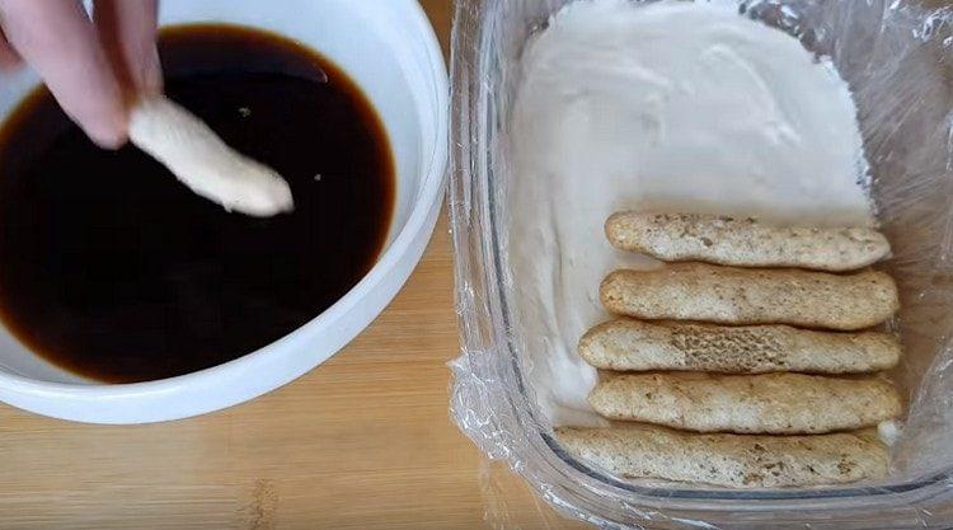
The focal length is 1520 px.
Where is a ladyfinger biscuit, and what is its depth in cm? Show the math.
Pixel: (728, 455)
Endpoints: (560, 442), (886, 463)
Apparent size = √((886 - 560)² + (463 - 442)²) = 327 px
True size ≈ 11.6 cm
Distance = focal length × true size / apparent size = 1520 × 11.6 / 327 = 53.9 cm
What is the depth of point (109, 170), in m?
0.616
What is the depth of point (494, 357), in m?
0.544
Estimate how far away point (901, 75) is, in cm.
64.2
